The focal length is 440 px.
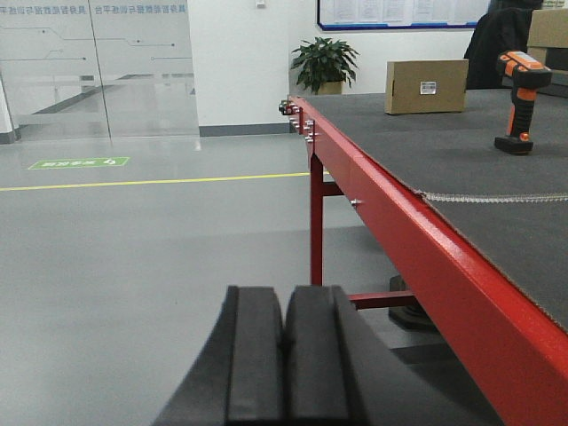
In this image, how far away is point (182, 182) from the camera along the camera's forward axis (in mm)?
3039

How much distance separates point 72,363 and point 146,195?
1.519 m

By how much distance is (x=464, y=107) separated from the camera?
1.116 m

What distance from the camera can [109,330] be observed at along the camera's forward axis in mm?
1551

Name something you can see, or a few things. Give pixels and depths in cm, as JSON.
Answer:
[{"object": "red-framed table", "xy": [390, 204], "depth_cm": 63.4}, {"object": "scanner gun", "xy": [521, 89], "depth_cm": 83.2}, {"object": "package", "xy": [426, 86], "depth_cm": 107.5}]

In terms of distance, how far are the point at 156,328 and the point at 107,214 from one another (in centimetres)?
119.0

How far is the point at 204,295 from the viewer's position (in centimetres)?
173.6

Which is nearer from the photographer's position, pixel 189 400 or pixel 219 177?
pixel 189 400

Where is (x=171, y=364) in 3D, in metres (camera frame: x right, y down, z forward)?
(-0.352, 0.513, 1.387)

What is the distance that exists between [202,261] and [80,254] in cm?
59.6

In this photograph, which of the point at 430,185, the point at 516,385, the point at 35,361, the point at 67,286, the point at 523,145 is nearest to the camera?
the point at 516,385

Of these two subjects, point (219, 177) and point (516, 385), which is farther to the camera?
point (219, 177)

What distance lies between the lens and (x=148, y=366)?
4.532ft

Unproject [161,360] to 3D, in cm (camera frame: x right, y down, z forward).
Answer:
(-39.0, 50.9, 140.6)

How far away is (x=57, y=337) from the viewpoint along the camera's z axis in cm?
152.2

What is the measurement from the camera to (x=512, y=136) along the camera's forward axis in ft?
2.833

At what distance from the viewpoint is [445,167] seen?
0.777 m

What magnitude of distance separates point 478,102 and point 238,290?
127.0 cm
